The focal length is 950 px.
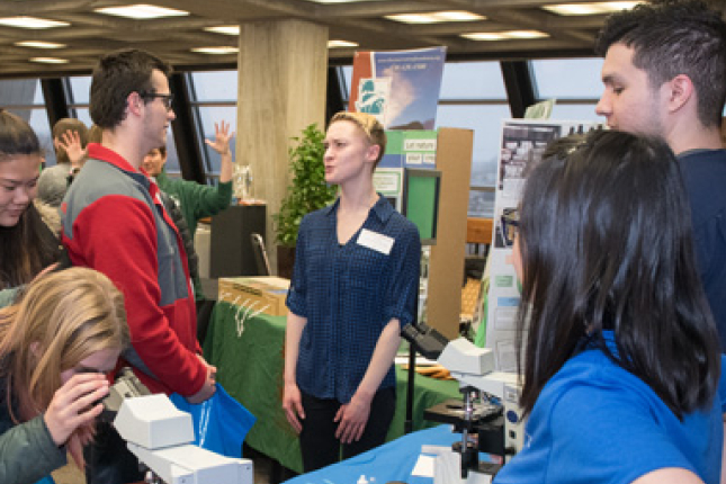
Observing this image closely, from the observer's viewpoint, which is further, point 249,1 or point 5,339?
point 249,1

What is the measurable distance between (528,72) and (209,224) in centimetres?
449

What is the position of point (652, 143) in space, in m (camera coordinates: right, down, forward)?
(0.32, -0.11, 1.15)

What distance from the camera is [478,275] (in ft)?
30.5

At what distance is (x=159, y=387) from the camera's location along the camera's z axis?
8.35 feet

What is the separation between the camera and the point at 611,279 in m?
1.08

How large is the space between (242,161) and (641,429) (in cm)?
768

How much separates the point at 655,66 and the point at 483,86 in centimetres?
876

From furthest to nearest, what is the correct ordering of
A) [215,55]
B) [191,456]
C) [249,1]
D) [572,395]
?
[215,55] > [249,1] > [191,456] > [572,395]

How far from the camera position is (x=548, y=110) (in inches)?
142

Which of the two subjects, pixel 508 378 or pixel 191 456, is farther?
pixel 508 378

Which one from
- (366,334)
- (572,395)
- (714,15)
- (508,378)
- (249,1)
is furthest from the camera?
(249,1)

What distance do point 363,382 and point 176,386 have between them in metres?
0.65

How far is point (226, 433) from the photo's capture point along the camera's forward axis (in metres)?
2.46

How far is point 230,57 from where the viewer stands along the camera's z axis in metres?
11.7

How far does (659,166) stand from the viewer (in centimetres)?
112

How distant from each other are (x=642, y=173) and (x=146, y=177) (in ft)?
5.80

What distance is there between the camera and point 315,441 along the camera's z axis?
3.08m

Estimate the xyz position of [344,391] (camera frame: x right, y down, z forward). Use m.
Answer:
(-0.06, 0.47, 2.99)

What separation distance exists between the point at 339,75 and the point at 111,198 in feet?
29.9

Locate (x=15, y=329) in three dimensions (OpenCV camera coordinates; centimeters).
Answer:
(-60, 15, 156)

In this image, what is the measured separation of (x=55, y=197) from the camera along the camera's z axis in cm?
478
